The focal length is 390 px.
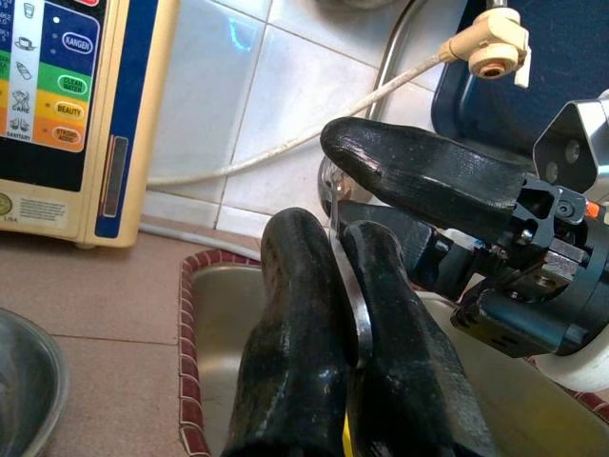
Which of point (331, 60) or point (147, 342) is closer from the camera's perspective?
point (147, 342)

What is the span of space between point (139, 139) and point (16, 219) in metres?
0.12

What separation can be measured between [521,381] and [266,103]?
47.4cm

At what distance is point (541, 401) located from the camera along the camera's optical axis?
1.442 ft

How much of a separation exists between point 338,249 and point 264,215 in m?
0.47

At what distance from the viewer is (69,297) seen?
0.29m

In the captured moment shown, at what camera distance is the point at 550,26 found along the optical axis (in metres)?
0.52

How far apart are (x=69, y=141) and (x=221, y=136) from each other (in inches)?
8.59

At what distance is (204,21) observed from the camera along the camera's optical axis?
17.80 inches

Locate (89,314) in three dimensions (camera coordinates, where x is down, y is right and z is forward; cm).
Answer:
(6.4, -16.1, 28.1)

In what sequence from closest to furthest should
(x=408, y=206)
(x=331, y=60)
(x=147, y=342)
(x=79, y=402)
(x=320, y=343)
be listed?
(x=320, y=343), (x=408, y=206), (x=79, y=402), (x=147, y=342), (x=331, y=60)

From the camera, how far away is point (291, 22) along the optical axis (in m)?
0.48

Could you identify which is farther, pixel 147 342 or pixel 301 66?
pixel 301 66

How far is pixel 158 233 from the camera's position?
452 millimetres

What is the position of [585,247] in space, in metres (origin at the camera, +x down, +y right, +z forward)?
(0.006, 0.092, 0.126)

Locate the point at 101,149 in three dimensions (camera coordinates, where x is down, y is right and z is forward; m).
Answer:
(-0.065, -0.169, 0.312)

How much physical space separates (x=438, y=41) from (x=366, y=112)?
0.495ft

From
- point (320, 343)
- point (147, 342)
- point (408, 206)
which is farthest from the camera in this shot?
point (147, 342)

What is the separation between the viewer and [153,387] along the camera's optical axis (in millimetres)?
236

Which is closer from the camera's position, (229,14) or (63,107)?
(63,107)

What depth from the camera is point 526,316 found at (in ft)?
0.43

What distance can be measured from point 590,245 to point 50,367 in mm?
245

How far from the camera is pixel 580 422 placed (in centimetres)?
40.2
